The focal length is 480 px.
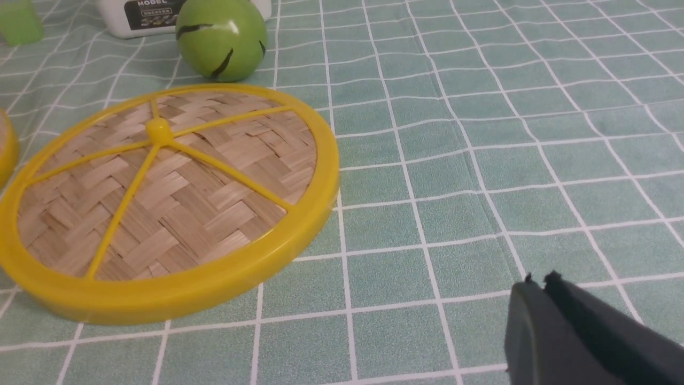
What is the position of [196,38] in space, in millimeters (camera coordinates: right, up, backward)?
(-109, 117, -360)

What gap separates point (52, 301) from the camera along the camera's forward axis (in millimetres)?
230

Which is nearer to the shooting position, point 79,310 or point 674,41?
point 79,310

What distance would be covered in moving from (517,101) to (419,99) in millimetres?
69

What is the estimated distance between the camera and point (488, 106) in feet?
1.132

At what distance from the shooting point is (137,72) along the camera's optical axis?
418 millimetres

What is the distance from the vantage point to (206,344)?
0.222 metres

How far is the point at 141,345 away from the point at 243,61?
0.755 feet

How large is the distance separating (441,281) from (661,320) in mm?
96

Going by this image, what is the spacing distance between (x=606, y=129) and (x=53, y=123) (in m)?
0.397

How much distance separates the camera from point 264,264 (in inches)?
9.55

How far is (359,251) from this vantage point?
0.834 ft

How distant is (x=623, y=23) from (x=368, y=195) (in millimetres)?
298

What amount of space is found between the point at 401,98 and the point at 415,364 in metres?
0.214

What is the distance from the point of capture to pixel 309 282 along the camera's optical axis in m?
0.243

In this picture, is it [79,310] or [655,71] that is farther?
[655,71]

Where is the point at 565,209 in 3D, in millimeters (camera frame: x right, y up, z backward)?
(121, -8, -265)

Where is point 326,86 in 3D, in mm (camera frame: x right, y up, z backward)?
(-13, 87, -385)

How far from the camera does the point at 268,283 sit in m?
0.246

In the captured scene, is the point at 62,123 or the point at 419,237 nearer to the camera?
the point at 419,237

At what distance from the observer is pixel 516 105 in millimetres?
342
